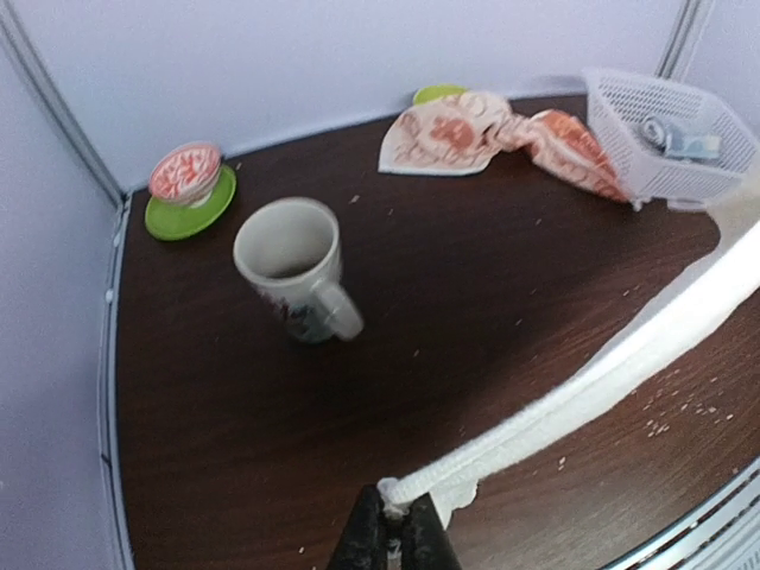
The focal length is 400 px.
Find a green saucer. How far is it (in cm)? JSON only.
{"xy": [170, 222], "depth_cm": 52.0}
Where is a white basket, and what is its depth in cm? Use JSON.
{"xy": [621, 97], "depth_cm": 58.3}
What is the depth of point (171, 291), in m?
0.472
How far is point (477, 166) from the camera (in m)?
0.559
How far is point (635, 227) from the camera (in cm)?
50.5
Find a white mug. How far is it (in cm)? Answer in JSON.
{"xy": [286, 249], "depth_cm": 38.5}
